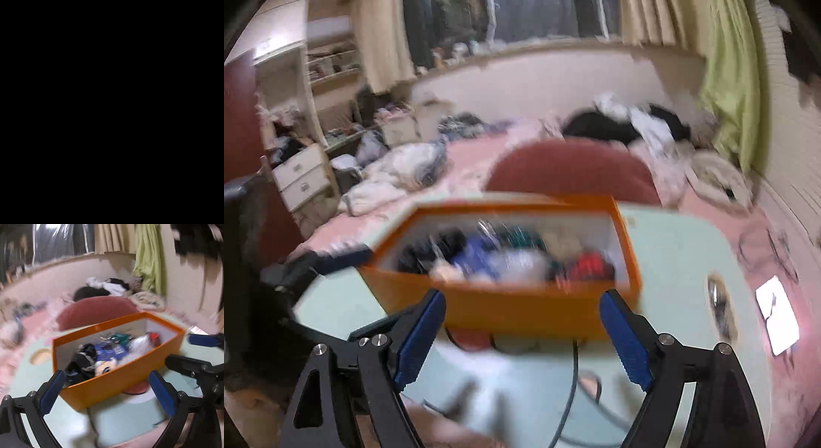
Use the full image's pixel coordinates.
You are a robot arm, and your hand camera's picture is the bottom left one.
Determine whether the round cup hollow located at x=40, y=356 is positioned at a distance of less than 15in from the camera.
yes
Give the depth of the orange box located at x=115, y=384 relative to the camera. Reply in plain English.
I'd say 5.2in.
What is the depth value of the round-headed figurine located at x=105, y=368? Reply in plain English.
6.0in, roughly.
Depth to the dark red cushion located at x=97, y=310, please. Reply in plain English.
Roughly 14.9in from the viewpoint.
